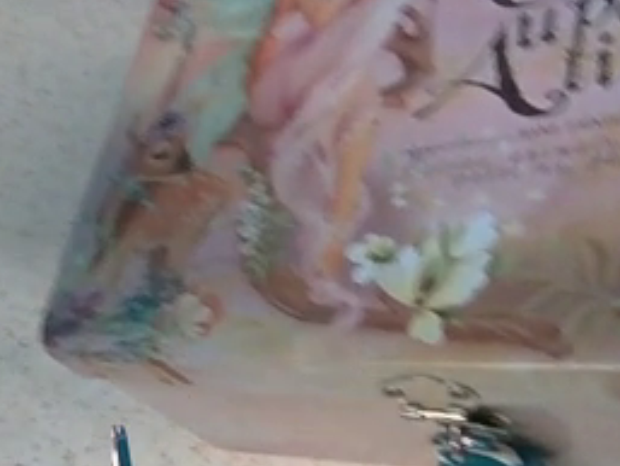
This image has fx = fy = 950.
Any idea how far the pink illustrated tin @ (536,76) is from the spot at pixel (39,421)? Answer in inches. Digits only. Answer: 9.7
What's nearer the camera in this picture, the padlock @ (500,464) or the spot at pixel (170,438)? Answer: padlock @ (500,464)
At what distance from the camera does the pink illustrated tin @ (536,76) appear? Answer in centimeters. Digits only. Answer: 23.5
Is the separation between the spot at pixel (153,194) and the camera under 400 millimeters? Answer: yes
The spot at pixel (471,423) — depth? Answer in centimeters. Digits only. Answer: 22.3
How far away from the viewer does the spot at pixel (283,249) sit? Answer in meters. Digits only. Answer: 0.245
